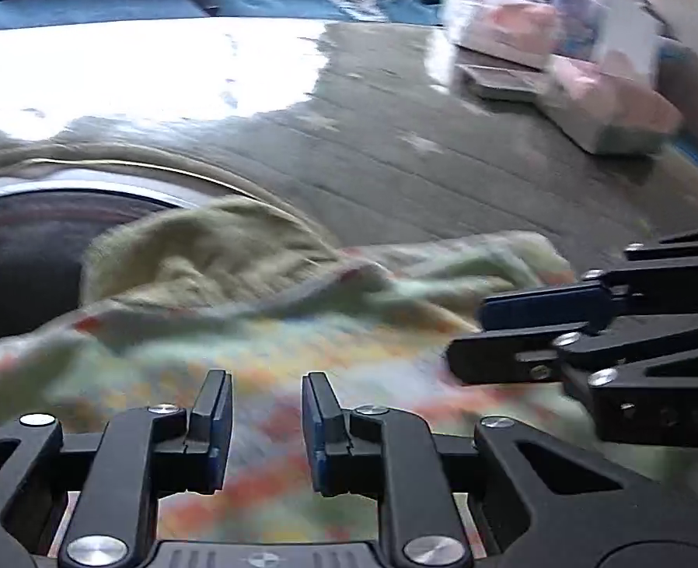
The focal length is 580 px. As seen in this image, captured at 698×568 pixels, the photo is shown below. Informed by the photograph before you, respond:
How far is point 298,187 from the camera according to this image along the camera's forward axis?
0.322m

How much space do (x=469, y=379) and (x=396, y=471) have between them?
0.424ft

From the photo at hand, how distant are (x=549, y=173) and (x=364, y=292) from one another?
9.66 inches

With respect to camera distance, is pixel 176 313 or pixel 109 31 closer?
pixel 176 313

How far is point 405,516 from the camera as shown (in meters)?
0.072

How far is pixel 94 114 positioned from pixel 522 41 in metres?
0.459

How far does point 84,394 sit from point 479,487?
0.137 m

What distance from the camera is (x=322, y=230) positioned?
297mm

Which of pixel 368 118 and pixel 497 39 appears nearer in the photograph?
pixel 368 118

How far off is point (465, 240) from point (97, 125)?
22.9 cm

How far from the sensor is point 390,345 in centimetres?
23.6

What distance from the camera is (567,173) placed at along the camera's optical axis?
432mm

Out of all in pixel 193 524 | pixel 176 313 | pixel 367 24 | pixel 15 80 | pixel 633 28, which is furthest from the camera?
pixel 367 24

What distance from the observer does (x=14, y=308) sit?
214mm

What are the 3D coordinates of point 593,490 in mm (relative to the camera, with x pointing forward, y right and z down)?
(80, 39, 32)

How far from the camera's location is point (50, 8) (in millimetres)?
1193

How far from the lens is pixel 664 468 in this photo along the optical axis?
0.232 m

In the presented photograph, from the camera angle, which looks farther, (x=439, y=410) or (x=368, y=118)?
(x=368, y=118)

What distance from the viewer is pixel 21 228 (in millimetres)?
245

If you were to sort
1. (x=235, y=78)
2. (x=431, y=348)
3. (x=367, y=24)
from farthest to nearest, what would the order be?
(x=367, y=24), (x=235, y=78), (x=431, y=348)

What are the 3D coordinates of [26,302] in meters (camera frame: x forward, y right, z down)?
(0.218, -0.136, 0.009)

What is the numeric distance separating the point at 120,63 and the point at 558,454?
405 millimetres

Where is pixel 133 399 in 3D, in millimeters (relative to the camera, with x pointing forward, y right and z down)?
(179, -70, 39)
